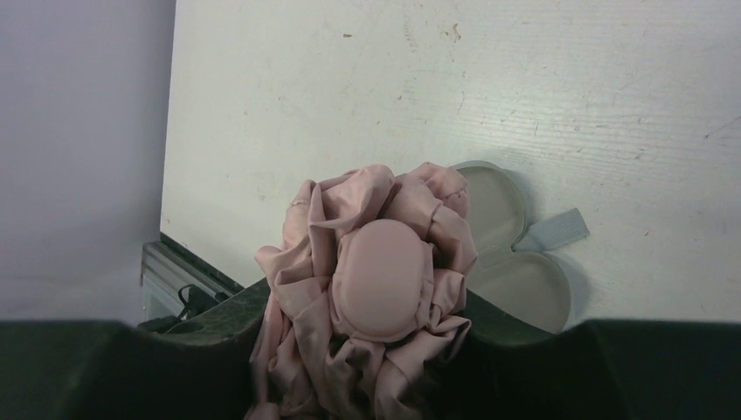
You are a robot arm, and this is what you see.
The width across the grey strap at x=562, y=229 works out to 22 mm.
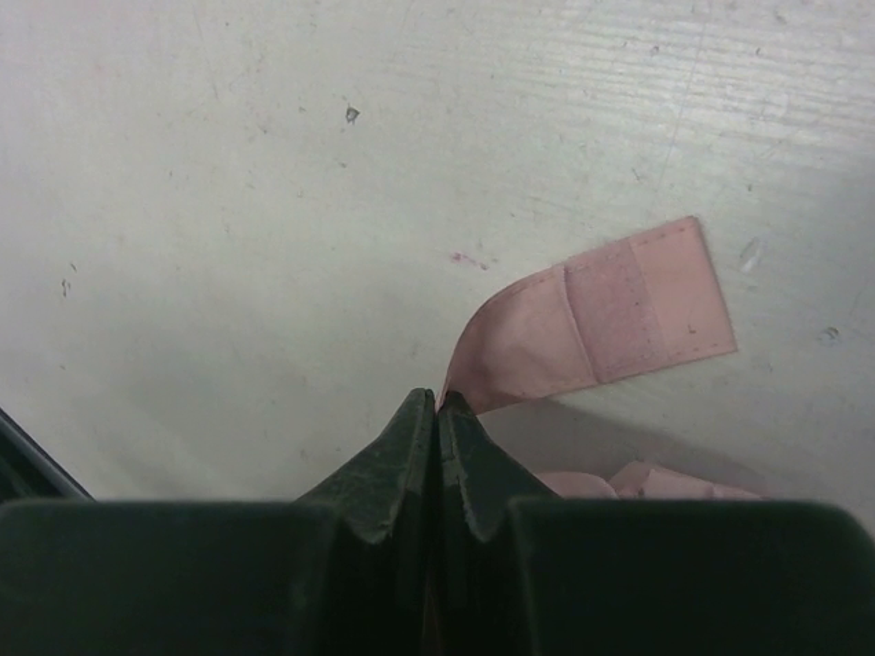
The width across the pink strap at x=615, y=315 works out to 30 mm.
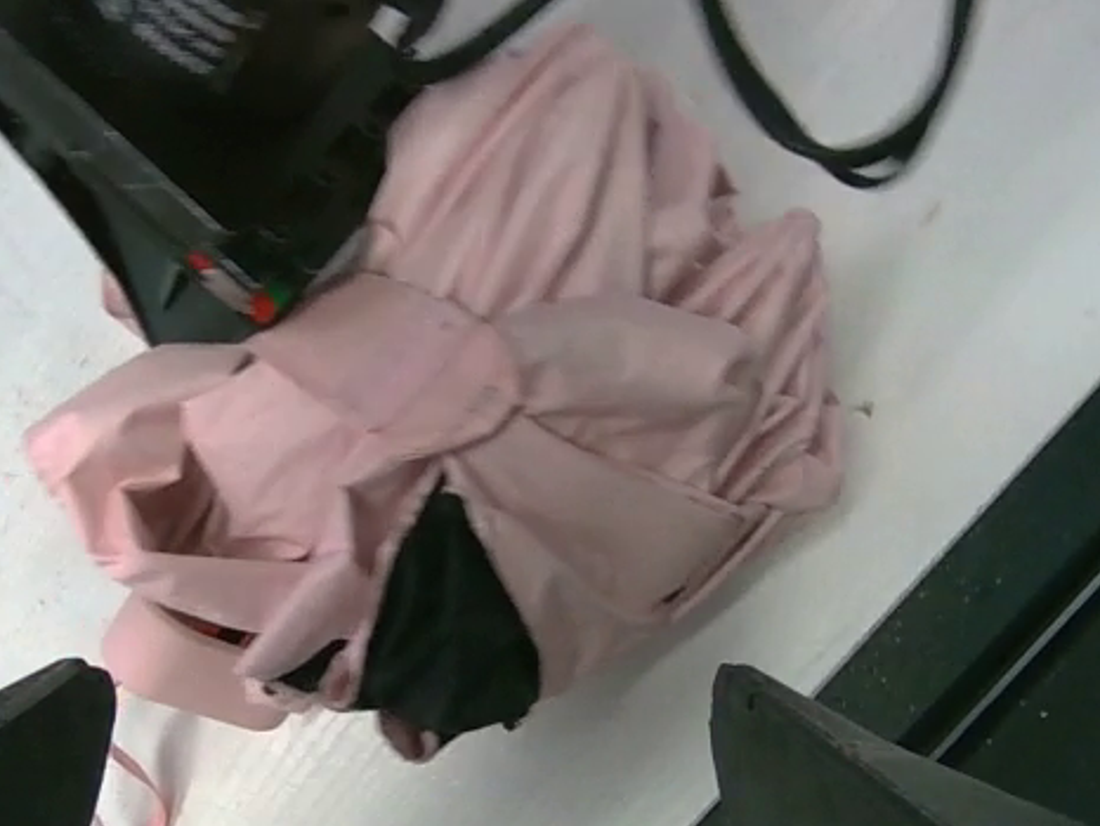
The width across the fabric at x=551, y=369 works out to 95 mm.
